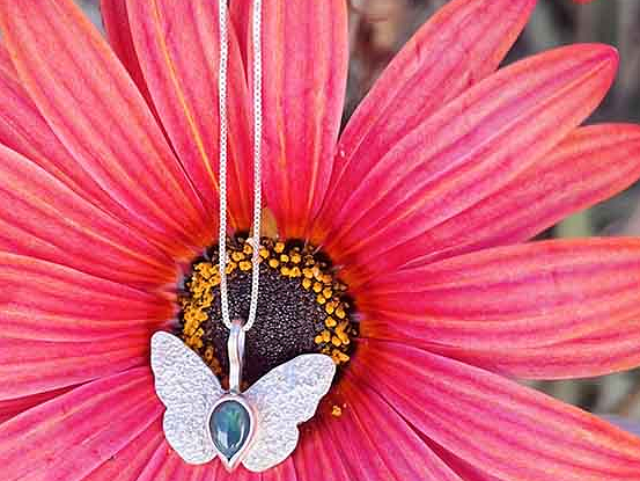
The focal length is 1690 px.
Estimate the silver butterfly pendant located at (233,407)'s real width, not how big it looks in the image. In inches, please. about 0.6 inches
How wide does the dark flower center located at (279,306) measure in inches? about 0.7 inches
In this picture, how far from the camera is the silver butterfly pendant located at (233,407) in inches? about 6.2 inches
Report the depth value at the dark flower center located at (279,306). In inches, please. about 7.0 inches
